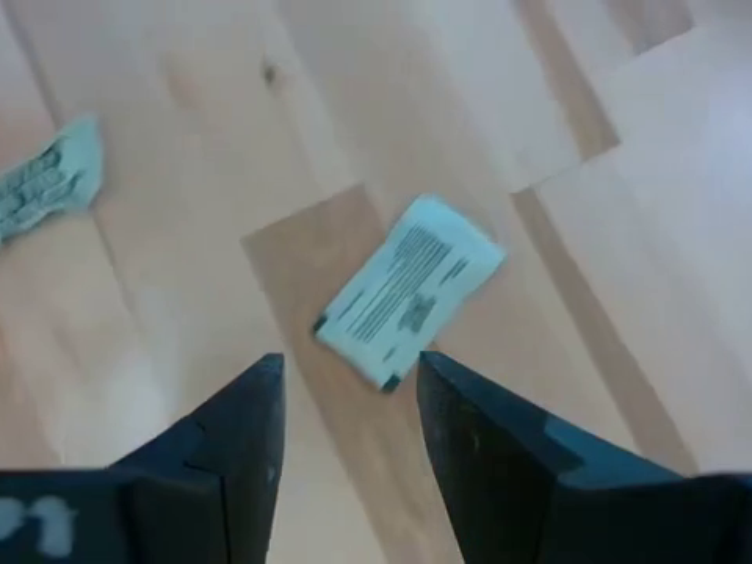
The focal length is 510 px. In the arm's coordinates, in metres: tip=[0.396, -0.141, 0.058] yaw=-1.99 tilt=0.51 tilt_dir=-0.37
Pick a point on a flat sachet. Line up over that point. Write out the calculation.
Flat sachet: pixel (409, 289)
Going straight down, the gripper lands at: (347, 373)
Offset right in the image ≈ 0.020 m
Offset up in the image ≈ 0.028 m
Image right, in the arm's axes = (cos(yaw), sin(yaw)) = (cos(-1.99), sin(-1.99)) = (-0.407, -0.913)
Image up, in the arm's axes = (-sin(yaw), cos(yaw)) = (0.913, -0.407)
Move = offset right × image right + offset up × image up = 0.020 × (-0.407, -0.913) + 0.028 × (0.913, -0.407) = (0.017, -0.030) m
New position = tip + move = (0.396, -0.141) + (0.017, -0.030) = (0.413, -0.171) m
Length of the move = √(0.017² + (-0.030)²) = 0.034 m
Already lined up (within 0.02 m)? 0.034 ≥ 0.02, so no
